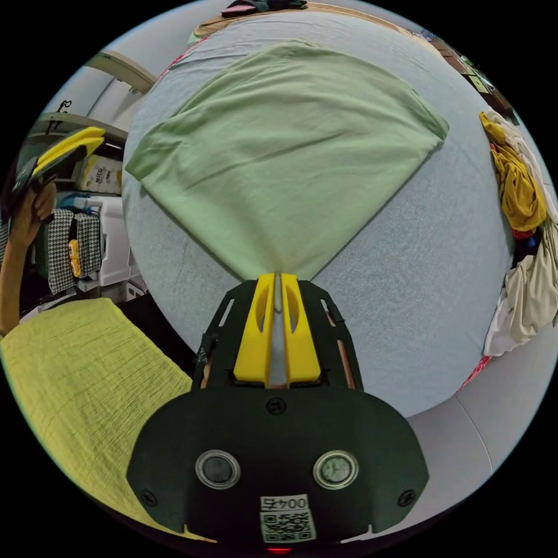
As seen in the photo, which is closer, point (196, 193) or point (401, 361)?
point (196, 193)

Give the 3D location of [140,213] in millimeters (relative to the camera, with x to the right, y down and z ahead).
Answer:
(-224, -116, 190)

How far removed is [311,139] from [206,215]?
0.527 ft

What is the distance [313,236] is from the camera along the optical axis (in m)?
0.179

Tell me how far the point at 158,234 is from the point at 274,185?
17.9cm

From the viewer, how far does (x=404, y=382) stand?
0.229 m

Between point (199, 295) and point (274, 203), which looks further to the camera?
point (199, 295)

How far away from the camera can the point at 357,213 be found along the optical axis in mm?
163

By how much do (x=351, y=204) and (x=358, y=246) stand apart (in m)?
0.053

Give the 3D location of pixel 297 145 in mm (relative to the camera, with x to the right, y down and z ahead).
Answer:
(22, -166, 152)

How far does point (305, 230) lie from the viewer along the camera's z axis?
0.179 metres

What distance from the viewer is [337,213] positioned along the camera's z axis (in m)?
0.169

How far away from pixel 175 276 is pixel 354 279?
0.819ft

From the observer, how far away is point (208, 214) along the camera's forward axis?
181mm

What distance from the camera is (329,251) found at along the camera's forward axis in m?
0.181

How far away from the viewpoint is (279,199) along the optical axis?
17.3 cm

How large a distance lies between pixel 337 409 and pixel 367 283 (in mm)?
187

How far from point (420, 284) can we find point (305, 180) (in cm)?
21.9

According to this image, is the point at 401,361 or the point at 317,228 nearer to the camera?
the point at 317,228

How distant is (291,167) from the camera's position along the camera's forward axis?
0.531 ft

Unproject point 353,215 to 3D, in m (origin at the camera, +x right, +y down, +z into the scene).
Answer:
(0.085, -0.078, 0.164)
